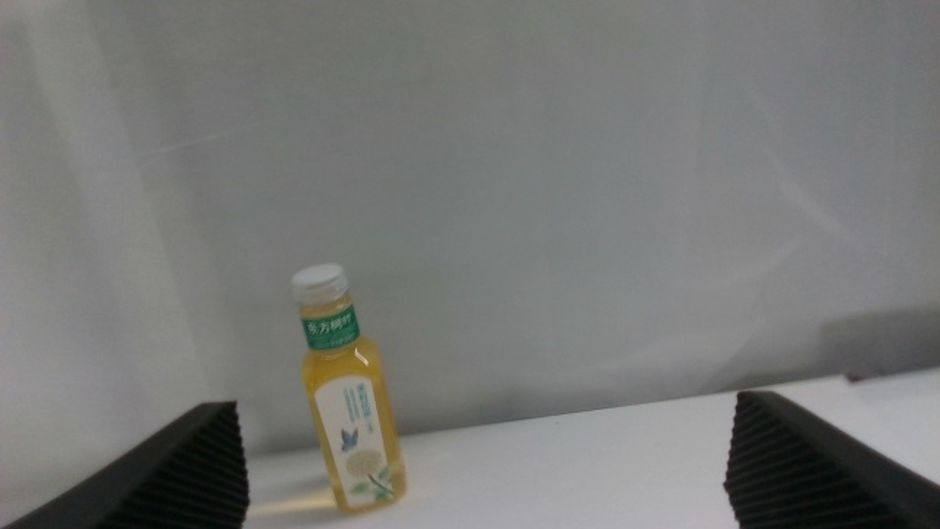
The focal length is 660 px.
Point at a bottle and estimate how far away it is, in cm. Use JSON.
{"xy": [344, 382], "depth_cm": 51.5}
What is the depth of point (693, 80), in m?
0.57
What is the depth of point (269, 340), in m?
0.64
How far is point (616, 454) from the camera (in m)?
0.58
